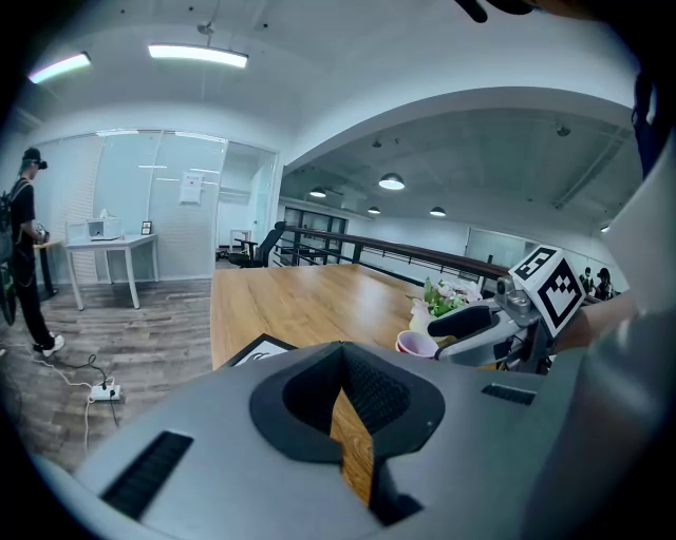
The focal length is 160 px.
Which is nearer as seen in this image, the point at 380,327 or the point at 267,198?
the point at 380,327

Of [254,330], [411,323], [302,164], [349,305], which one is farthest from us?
[302,164]

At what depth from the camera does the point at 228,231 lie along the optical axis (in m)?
4.514

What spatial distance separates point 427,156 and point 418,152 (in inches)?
10.74

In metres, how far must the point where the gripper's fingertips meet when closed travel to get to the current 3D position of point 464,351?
0.128

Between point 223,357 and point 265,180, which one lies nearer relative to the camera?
point 223,357

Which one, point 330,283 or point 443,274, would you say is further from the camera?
point 443,274

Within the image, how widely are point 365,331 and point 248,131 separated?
3.435 m

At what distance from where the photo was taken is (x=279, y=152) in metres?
2.517

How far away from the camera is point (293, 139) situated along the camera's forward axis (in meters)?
2.587

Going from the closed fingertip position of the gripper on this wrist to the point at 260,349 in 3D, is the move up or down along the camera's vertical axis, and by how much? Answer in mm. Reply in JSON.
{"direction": "down", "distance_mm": 116}

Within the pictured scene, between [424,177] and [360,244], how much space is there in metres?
4.569

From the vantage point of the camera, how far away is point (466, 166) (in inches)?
115.53

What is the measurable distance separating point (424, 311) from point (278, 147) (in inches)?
135.25

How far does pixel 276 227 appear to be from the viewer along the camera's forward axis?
260.5cm

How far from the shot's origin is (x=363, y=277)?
943 mm

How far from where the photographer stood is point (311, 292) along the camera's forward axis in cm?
62.6

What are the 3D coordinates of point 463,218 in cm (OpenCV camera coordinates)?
(441.8, -170.7, 463.3)

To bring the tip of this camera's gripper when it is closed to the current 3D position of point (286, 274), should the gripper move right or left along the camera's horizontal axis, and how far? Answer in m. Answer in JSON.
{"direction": "left", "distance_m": 0.268}

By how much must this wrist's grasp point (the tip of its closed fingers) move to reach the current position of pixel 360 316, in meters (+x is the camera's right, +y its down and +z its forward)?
(0.066, 0.109, 0.390)

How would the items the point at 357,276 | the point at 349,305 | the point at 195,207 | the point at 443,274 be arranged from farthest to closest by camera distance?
the point at 443,274
the point at 195,207
the point at 357,276
the point at 349,305

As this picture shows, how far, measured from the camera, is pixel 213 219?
2164mm

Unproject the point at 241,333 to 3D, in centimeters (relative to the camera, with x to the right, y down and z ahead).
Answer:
(-22.7, 15.8, 32.6)

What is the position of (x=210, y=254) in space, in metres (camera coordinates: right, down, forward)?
(-2.145, -0.210, 2.268)

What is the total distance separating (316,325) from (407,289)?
618 millimetres

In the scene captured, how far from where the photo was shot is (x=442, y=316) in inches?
8.78

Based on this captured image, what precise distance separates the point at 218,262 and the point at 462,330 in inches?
170.93
